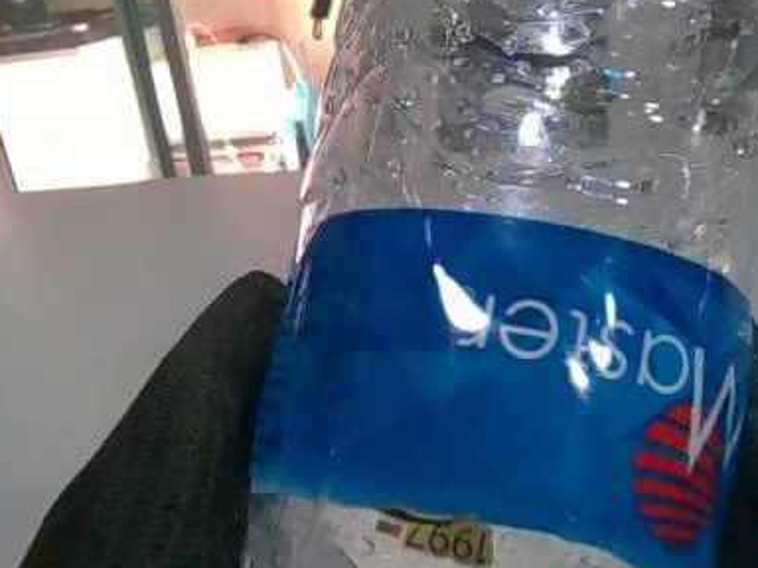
- Tell me the actual length of the blue label.
[A] 4.0in
[B] 2.6in
[C] 1.7in
- C
- Ignore everything else; how wide is the blue label?
[A] 0.3in
[B] 0.5in
[C] 1.0in
[D] 0.1in
- C
- depth from camera for the bottle at column 502, row 409
[A] 4.8in
[B] 2.5in
[C] 9.1in
- B
